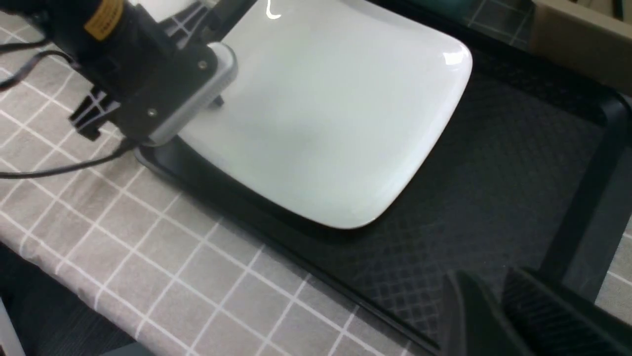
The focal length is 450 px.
1. what is distance of the grey checked cloth at (163, 238) to the camera
A: 56.4 centimetres
B: 40.1 centimetres
B: 40.1 centimetres
2. Distance between the grey checked cloth at (163, 238) and the surface at (109, 73) please
A: 15.1 centimetres
B: 7.8 centimetres
A: 15.1 centimetres
3. I need to know which is nearer the camera, the surface at (315, 159) or the surface at (109, 73).
A: the surface at (315, 159)
B: the surface at (109, 73)
B: the surface at (109, 73)
4. What's the length of the vector from the surface at (498, 72) to the surface at (258, 330)?
A: 33.9 centimetres
B: 17.4 centimetres
A: 33.9 centimetres
5. What's the distance between the surface at (36, 232) and the surface at (315, 159)?
A: 13.9 centimetres
B: 49.3 centimetres
C: 26.2 centimetres
C: 26.2 centimetres
